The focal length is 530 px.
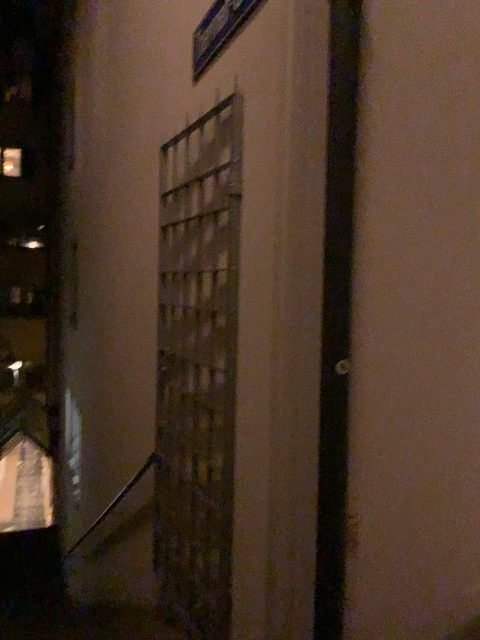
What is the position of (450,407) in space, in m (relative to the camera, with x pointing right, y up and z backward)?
(0.85, -0.38, -2.16)

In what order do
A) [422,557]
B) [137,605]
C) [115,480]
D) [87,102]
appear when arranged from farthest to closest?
[87,102]
[115,480]
[137,605]
[422,557]

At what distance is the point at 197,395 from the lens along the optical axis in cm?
217

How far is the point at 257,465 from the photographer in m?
1.59

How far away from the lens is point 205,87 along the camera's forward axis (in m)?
2.12

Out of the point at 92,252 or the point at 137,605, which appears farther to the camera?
the point at 92,252

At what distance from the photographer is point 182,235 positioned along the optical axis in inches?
93.7

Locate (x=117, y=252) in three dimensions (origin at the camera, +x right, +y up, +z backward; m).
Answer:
(-0.90, 0.45, -3.95)

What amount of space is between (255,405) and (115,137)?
3.13 metres

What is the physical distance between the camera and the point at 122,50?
3.97m

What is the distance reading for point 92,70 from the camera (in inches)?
192

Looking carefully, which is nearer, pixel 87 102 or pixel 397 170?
pixel 397 170

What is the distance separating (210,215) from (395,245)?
695 millimetres

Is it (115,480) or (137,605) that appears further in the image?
(115,480)

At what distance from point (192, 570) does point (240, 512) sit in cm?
58

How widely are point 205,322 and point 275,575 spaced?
3.09 ft

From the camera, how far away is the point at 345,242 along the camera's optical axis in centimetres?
161

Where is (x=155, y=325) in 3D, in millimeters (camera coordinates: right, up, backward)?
(-466, -67, -2955)

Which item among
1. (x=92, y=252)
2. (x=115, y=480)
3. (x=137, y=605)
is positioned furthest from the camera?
(x=92, y=252)

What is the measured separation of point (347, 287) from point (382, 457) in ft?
2.16

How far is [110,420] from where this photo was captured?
397 cm

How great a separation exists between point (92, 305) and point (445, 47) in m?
3.24

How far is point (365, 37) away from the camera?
5.67 ft
